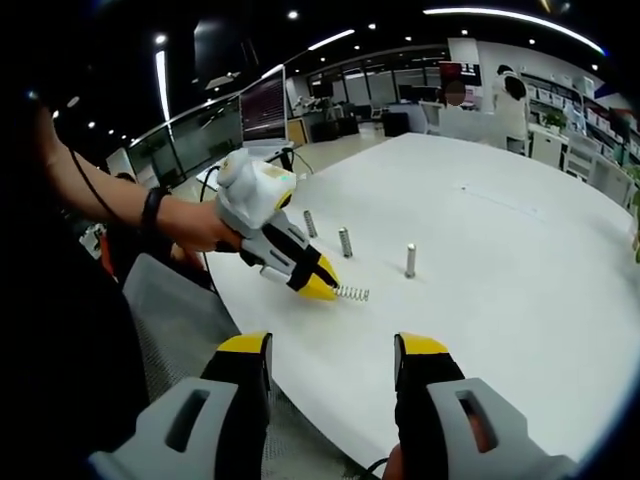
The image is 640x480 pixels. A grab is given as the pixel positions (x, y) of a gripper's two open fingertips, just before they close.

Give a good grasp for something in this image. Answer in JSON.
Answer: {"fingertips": [[332, 251], [358, 237]]}

